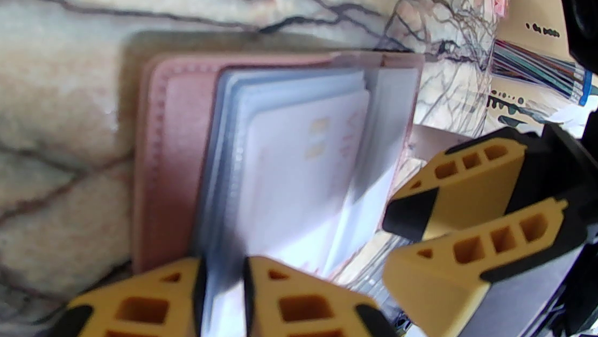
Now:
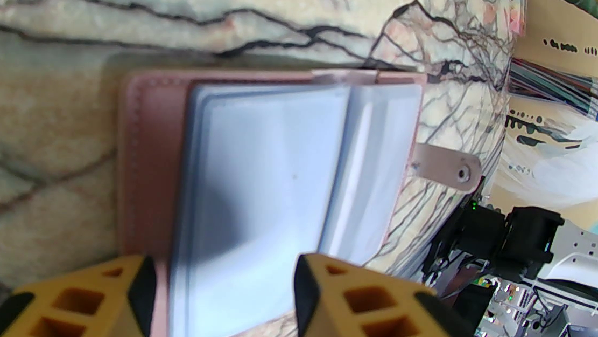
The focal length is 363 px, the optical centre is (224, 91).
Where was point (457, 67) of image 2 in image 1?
[451, 47]
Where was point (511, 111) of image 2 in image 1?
[493, 92]
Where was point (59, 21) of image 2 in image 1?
out of view
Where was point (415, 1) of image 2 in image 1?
out of view
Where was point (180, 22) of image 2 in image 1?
out of view
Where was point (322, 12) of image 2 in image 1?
out of view
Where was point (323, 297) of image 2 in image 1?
on the gripper
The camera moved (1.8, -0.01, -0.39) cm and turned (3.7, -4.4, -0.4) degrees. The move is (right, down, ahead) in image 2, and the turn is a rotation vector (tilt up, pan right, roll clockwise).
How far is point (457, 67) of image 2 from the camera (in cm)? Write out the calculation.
In image 1: (451, 47)
Lens distortion: too large to triangulate
Estimated depth ≈ 22.0 cm
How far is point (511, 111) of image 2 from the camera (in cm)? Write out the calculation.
In image 1: (493, 92)
Lens distortion: too large to triangulate
Estimated depth ≈ 51.1 cm
